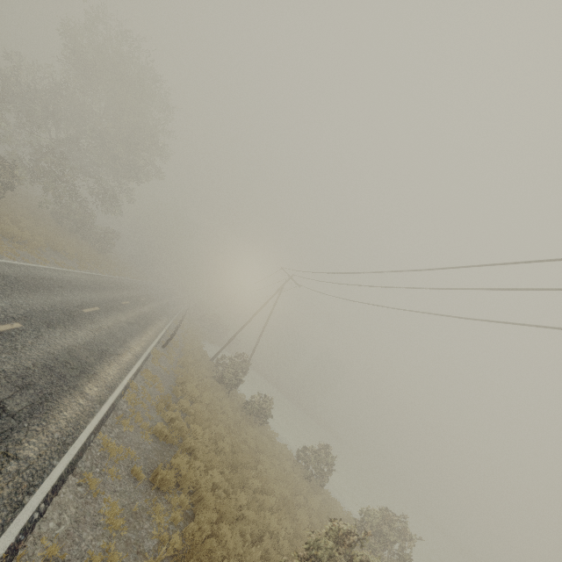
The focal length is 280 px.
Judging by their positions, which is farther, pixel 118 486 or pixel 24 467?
pixel 118 486

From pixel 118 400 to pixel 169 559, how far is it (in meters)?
5.16

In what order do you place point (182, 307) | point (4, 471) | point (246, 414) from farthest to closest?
point (182, 307)
point (246, 414)
point (4, 471)

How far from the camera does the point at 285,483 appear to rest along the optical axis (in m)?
13.6

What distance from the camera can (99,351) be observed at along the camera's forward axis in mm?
11336

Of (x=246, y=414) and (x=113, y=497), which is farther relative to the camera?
(x=246, y=414)

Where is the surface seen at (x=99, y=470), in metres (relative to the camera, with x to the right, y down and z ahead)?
(-4.27, 4.46, 6.62)

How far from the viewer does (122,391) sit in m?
10.2

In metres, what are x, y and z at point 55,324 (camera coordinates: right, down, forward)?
(-8.40, 1.62, 10.48)

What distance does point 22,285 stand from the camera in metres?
11.3

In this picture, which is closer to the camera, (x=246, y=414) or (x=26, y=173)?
(x=246, y=414)

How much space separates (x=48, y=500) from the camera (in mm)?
5082

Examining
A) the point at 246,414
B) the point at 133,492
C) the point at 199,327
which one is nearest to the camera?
the point at 133,492

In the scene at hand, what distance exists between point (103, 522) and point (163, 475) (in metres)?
2.11

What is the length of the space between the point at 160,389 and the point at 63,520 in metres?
8.21

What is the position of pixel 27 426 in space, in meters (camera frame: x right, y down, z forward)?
(-5.32, 3.05, 5.91)

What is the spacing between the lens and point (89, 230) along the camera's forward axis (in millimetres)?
33781

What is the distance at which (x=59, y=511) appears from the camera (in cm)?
511

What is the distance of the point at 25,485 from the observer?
16.1 feet

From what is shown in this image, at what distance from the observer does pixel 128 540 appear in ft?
18.6
